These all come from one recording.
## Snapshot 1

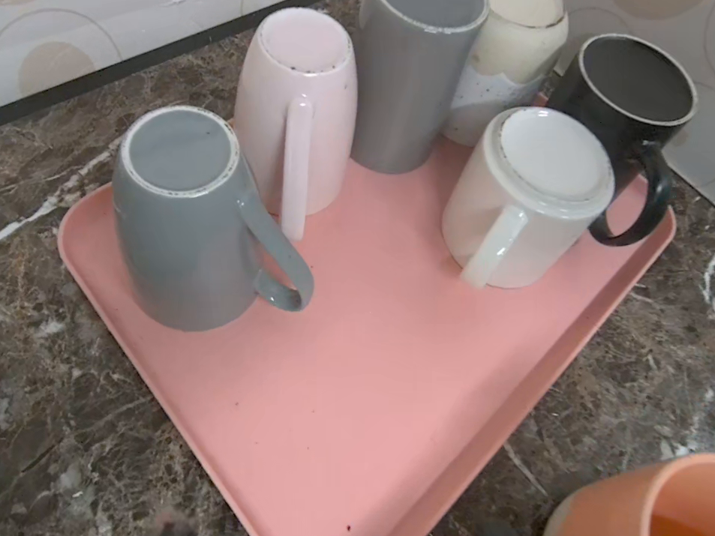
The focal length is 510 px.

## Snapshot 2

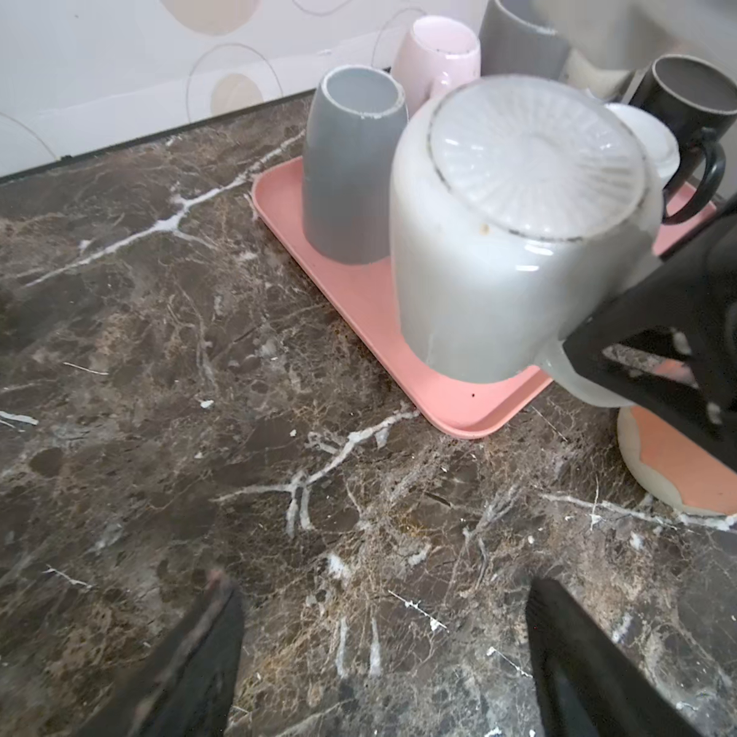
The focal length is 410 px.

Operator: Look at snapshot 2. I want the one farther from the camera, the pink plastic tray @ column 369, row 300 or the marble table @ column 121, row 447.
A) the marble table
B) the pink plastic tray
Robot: B
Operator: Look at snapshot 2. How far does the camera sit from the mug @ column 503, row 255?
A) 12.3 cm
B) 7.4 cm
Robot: A
